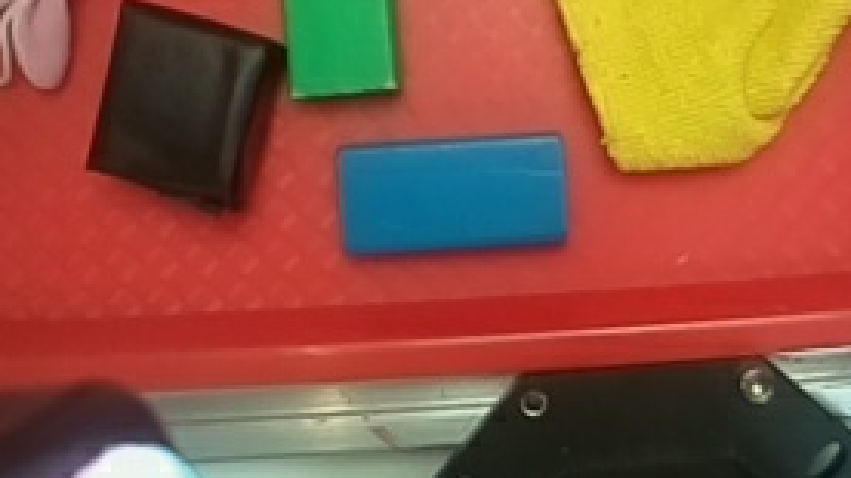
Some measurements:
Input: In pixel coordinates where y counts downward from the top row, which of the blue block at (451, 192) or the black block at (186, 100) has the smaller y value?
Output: the black block
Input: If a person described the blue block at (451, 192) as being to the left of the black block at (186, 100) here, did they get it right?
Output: no
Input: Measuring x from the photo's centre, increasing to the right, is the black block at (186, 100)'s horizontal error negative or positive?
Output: negative
